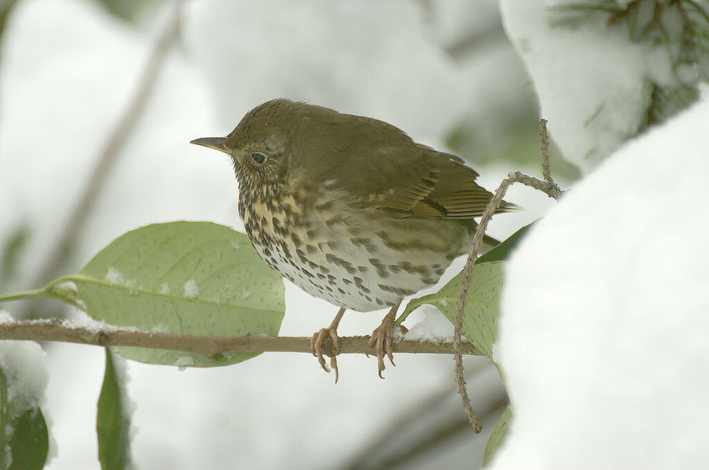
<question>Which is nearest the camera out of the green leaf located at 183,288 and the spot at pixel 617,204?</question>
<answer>The spot at pixel 617,204 is closest.</answer>
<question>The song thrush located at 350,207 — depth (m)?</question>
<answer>The depth is 0.546 m.</answer>
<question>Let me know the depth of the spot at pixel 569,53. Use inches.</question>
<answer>Estimated at 19.0 in.</answer>
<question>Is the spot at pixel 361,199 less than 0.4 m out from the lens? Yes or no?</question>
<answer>no</answer>
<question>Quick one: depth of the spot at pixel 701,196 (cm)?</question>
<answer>The depth is 30.4 cm.</answer>
